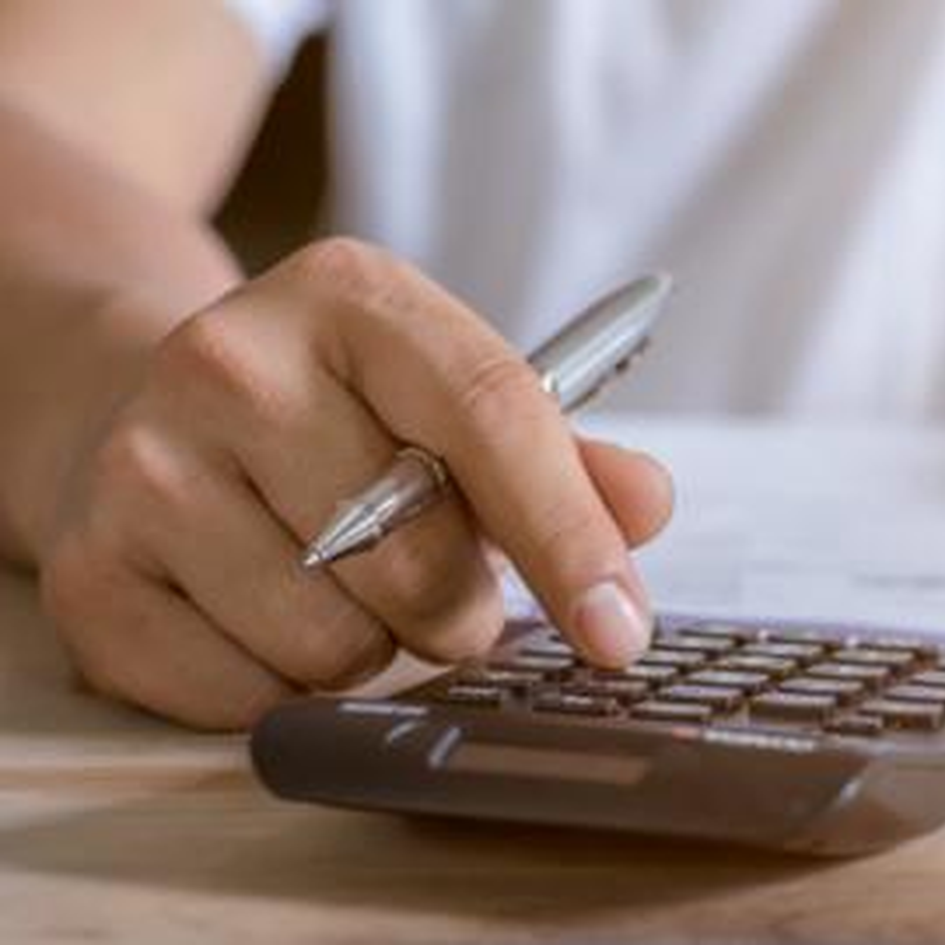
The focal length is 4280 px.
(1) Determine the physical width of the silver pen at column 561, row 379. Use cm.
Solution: About 1.3 cm across.
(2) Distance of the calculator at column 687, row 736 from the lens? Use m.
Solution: The camera is 0.699 m from the calculator at column 687, row 736.
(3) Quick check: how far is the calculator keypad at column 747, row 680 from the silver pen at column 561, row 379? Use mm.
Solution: It's about 116 mm.
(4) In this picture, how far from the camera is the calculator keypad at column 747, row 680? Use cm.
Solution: 74.6 cm.
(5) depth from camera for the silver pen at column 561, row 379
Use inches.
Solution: That's 33.1 in.
